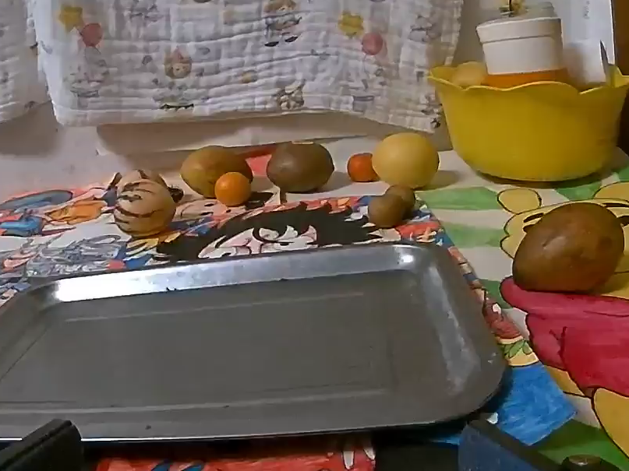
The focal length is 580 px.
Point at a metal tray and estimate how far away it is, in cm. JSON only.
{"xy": [365, 337], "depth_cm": 30.5}
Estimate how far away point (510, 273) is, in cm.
35.1
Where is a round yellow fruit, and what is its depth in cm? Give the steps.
Location: (404, 157)
Endpoints: (372, 160), (438, 160)
Span in pixels = 438 - 372 = 66 px
Actual span ~ 6.3 cm
Depth = focal length * actual span / span in pixels = 580 * 6.3 / 66 = 55.4 cm
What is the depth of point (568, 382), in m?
0.241
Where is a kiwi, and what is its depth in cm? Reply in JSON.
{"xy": [573, 249], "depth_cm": 30.0}
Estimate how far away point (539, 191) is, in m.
0.490
